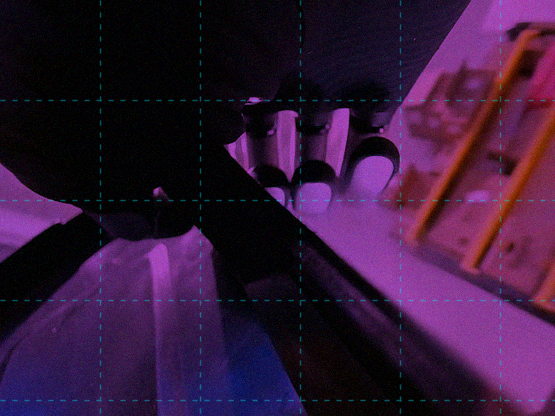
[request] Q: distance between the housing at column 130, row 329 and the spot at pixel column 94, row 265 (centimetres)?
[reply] About 2.5 centimeters
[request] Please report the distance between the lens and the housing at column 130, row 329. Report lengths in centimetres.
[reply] About 9.2 centimeters
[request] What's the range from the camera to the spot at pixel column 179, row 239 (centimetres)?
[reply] About 9.4 centimeters
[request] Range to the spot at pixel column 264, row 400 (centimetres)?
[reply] About 8.2 centimeters
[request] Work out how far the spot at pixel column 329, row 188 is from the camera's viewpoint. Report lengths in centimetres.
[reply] About 12.7 centimeters
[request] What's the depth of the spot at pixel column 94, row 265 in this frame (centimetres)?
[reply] About 8.9 centimeters
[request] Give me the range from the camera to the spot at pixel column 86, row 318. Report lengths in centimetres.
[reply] About 9.0 centimeters
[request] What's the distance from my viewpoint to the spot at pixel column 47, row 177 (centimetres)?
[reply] About 6.0 centimeters
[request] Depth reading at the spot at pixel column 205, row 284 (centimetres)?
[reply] About 8.9 centimeters
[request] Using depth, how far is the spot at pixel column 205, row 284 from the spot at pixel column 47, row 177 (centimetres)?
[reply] About 5.2 centimeters
